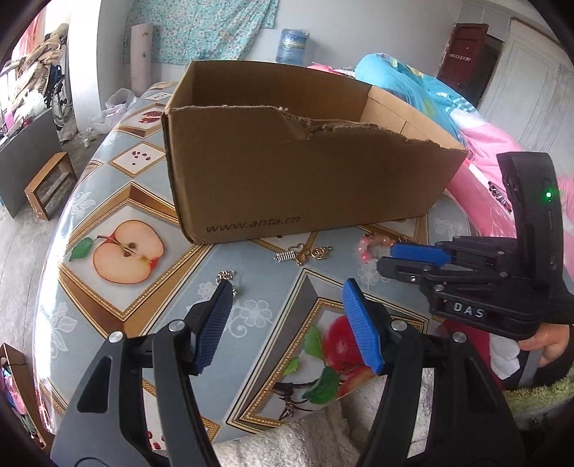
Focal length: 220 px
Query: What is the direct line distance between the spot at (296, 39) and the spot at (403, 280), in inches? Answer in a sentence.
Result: The direct distance between the spot at (296, 39) and the spot at (403, 280) works out to 81.5 in.
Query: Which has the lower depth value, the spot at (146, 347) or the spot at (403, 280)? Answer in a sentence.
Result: Between the spot at (146, 347) and the spot at (403, 280), the lens is nearest to the spot at (146, 347).
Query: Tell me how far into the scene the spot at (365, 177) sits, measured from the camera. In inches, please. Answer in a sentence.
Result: Relative to the camera, the spot at (365, 177) sits at a depth of 6.5 in.
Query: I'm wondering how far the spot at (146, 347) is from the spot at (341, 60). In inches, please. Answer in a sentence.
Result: A straight line from the spot at (341, 60) to the spot at (146, 347) would be 99.9 in long.
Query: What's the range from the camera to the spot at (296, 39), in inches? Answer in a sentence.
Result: From the lens, the spot at (296, 39) is about 54.1 in away.
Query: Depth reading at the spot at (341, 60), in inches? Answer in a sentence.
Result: In camera coordinates, the spot at (341, 60) has a depth of 68.9 in.
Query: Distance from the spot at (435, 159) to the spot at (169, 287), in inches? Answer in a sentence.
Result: The straight-line distance between the spot at (169, 287) and the spot at (435, 159) is 10.1 in.
